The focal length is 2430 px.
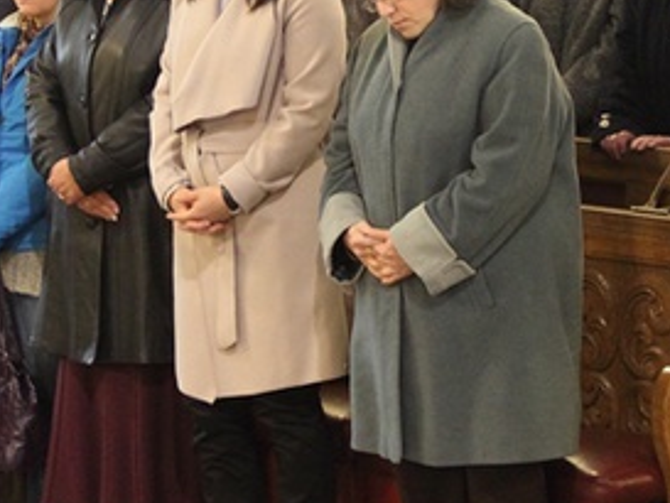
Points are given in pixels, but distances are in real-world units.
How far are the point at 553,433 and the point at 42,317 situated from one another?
151cm

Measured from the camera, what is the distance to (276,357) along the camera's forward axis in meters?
5.39

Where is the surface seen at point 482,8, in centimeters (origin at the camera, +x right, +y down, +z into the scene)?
(30, -50, 502)

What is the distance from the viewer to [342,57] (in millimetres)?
5462

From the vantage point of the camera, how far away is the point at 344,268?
513cm

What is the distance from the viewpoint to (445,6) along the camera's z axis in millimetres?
5050

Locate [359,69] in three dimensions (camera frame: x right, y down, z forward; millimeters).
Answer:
(52, -389, 5202)

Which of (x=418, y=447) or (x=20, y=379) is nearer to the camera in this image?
(x=418, y=447)

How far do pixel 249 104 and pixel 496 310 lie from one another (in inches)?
31.9

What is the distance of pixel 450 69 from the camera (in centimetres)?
498

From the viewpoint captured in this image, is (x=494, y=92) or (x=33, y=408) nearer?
(x=494, y=92)

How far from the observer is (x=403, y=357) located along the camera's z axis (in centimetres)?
503

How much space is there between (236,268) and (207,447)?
47 cm

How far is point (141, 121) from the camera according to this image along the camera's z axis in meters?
5.69

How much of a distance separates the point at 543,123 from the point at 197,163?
0.91 m

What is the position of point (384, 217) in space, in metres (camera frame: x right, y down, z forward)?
(0.10, -0.07, 5.06)

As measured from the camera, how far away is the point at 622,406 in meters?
5.44

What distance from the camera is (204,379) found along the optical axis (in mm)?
5462

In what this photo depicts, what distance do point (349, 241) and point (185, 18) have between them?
2.57ft

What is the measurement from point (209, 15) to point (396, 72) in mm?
607

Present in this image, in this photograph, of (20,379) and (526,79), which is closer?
(526,79)
